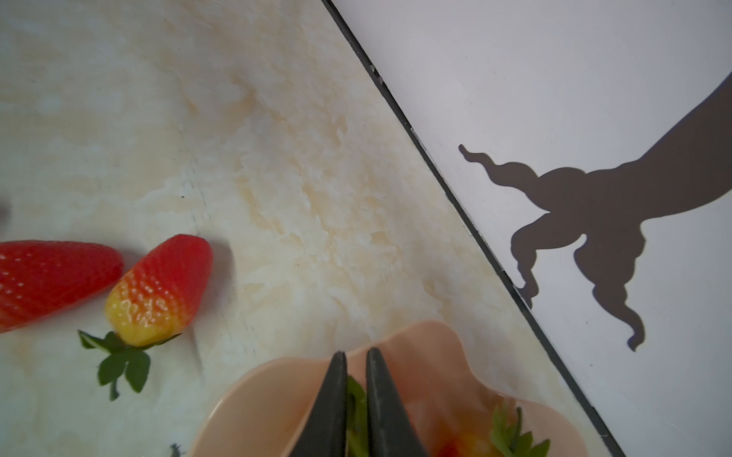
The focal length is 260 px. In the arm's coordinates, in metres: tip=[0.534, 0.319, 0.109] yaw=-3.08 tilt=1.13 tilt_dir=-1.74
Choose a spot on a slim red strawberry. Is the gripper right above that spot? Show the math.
Slim red strawberry: at (59, 273)
Going straight down, the gripper lands at: (297, 386)
Offset right in the picture ≈ -0.129 m
Offset up in the picture ≈ 0.038 m
Picture right, in the arm's axes = (cos(yaw), sin(yaw)) = (cos(-3.08), sin(-3.08)) = (-0.998, -0.062)
Picture up, in the arm's axes = (-sin(yaw), cos(yaw)) = (0.062, -0.998)
Move = offset right × picture right + offset up × picture up = -0.129 × (-0.998, -0.062) + 0.038 × (0.062, -0.998) = (0.131, -0.030) m
Goal = tip + move = (0.534, 0.319) + (0.131, -0.030) = (0.665, 0.289) m
Length of the move = √(0.131² + (-0.030)²) = 0.134 m
Lined up (within 0.02 m)? 0.134 ≥ 0.02, so no
